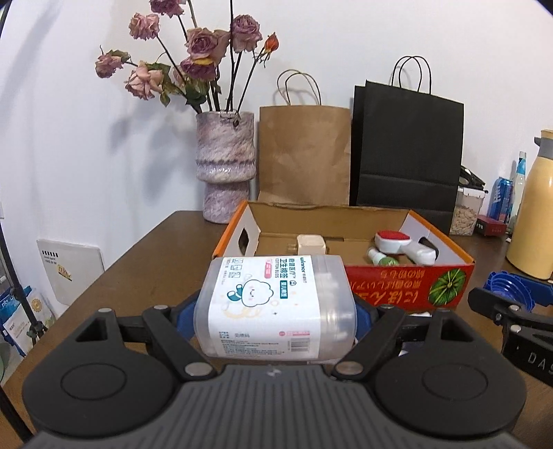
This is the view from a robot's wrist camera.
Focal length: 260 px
How far away does pixel <155, 221> sit from the point where this was shot (inches)? A rough figure will do. Leave out the unit. 27
How far away does pixel <424, 269> sit from the point where this was shot (inches)? A rough figure will do. Leave out the unit. 10
How far away does pixel <158, 152> sit from the point where this was shot (inches)? A rough figure will do. Leave out the unit. 24
How far away does pixel <346, 77> sit from the point where this was shot (inches)? A rough figure will do. Leave out the unit. 20
How far away does pixel <233, 33> sit from the point where this was shot (inches)? A rough figure will do. Leave out the unit. 13
How far away does pixel <109, 315> sit from the point where this was shot (inches)? A rough figure will do. Leave out the unit. 3
the depth at pixel <376, 289> (inches)? A rough figure will do. Leave out the unit. 11
What's the spatial distance between pixel <424, 269> and pixel <346, 77> (inches)? A rough figure will do. Leave out the unit. 19
